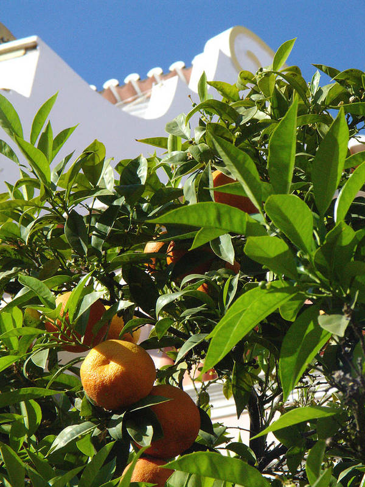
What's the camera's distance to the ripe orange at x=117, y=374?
About 0.826 meters from the camera.
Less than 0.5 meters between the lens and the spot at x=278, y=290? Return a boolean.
false
